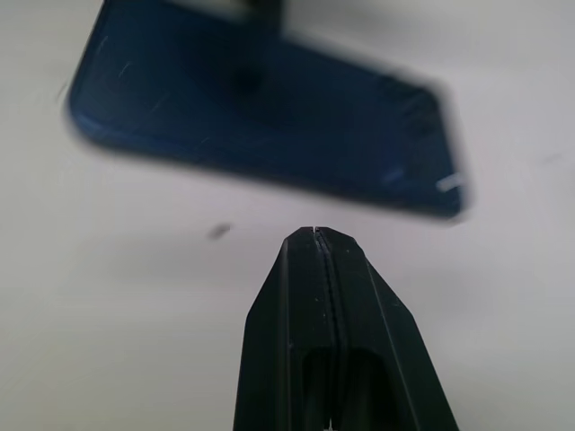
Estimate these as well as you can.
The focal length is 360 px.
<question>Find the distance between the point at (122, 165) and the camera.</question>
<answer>0.119 meters.</answer>
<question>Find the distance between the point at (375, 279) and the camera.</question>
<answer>0.072 meters.</answer>
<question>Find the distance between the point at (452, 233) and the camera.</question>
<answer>0.159 meters.</answer>
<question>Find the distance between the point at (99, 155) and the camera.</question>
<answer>0.118 meters.</answer>
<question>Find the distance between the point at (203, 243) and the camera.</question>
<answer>0.115 meters.</answer>
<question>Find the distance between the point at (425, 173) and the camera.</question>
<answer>0.168 meters.</answer>
